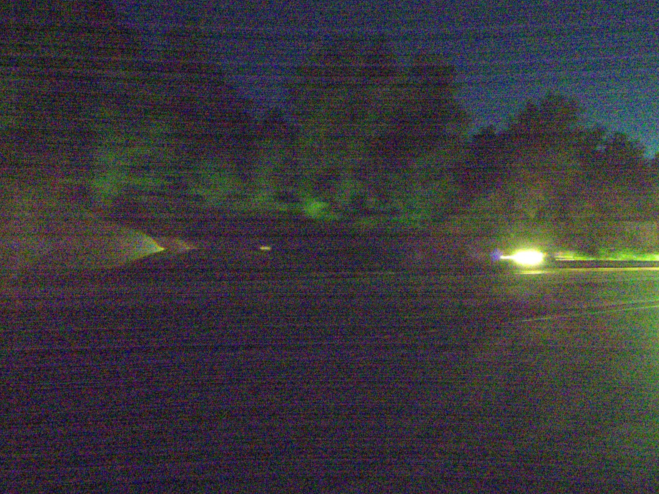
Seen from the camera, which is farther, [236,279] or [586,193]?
[586,193]

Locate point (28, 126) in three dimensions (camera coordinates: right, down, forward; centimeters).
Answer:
(-1499, -579, 2174)

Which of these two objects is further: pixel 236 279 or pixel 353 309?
pixel 353 309

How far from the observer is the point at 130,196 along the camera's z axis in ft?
100

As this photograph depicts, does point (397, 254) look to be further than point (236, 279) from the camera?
Yes

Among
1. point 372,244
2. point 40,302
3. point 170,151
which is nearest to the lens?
point 40,302

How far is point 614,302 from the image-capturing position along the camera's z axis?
38.2 ft

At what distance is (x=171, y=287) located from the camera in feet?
21.7

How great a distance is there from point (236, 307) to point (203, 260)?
177 centimetres

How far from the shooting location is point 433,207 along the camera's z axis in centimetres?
3277

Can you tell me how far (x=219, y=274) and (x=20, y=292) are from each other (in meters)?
2.75

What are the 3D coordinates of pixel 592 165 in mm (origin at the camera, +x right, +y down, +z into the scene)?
(45743, -13566, 68420)

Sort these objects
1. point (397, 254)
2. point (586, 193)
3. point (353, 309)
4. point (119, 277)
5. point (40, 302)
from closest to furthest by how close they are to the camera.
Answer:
1. point (40, 302)
2. point (119, 277)
3. point (353, 309)
4. point (397, 254)
5. point (586, 193)

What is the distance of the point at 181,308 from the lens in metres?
6.79

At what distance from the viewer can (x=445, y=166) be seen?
32.7 m

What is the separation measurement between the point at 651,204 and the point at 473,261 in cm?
5980

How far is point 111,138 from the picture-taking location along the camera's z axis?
2252cm

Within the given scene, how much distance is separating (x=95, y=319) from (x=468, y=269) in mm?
7877

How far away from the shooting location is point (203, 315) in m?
6.80

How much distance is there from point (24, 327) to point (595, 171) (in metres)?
67.3

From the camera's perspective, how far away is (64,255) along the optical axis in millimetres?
6285

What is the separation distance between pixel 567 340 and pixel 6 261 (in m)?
8.96

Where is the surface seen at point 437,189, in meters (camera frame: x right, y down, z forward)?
(9.65, -4.87, 35.85)
